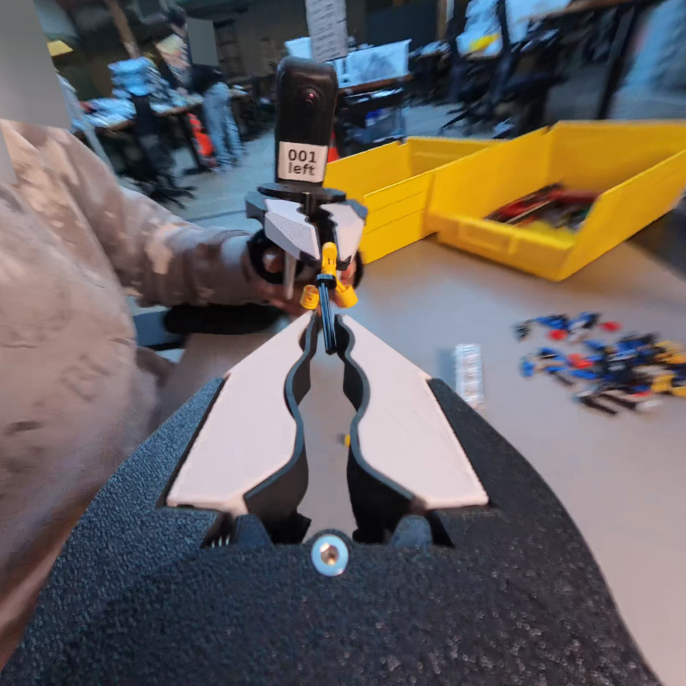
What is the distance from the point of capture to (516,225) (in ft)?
1.693

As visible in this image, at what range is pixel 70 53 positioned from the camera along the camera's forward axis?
4224 mm

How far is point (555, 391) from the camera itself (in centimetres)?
27.7

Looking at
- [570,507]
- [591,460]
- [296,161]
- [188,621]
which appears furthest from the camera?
[296,161]

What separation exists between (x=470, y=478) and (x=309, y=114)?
27.5cm

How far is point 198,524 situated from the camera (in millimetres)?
58

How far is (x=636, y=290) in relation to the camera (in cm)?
36.6

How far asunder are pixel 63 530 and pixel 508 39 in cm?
383.9

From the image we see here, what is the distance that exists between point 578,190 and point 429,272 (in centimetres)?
33.7

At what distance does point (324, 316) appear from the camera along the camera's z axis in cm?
14.4

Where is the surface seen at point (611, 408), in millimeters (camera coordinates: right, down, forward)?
(204, 50, 253)

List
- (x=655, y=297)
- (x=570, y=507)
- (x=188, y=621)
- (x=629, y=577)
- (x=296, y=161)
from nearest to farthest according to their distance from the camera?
(x=188, y=621)
(x=629, y=577)
(x=570, y=507)
(x=296, y=161)
(x=655, y=297)

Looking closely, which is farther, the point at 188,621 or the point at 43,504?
the point at 43,504

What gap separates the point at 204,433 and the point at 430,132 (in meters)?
5.240

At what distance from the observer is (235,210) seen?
9.995ft

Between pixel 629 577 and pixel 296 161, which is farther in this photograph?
pixel 296 161

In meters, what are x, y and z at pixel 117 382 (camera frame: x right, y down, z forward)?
(-0.192, 0.034, 0.264)

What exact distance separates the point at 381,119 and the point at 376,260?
2.590 m

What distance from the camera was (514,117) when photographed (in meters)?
3.502

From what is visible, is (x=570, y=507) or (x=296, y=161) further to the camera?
(x=296, y=161)

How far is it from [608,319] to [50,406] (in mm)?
488

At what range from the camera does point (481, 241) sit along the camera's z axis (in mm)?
436

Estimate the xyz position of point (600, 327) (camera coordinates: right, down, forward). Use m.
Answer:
(0.255, -0.016, 0.330)
